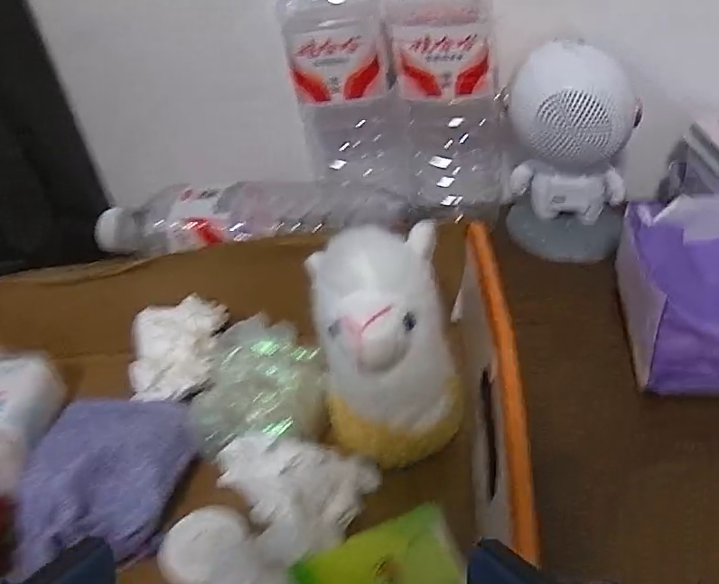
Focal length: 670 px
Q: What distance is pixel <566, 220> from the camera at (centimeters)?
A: roughly 42.6 cm
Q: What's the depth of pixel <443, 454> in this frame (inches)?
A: roughly 12.2 in
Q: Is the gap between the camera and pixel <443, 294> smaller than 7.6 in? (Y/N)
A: N
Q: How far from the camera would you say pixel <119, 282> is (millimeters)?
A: roughly 369 mm
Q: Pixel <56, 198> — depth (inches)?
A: roughly 17.3 in
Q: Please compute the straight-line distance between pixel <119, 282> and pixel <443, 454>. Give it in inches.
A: roughly 8.1 in
